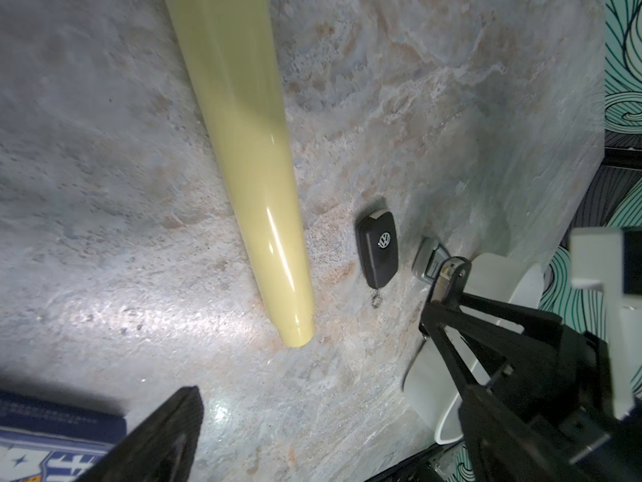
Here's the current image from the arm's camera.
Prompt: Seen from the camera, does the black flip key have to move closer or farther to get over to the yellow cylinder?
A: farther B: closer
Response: B

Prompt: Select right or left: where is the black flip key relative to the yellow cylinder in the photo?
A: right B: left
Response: A

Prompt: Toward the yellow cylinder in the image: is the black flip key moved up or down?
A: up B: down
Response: A

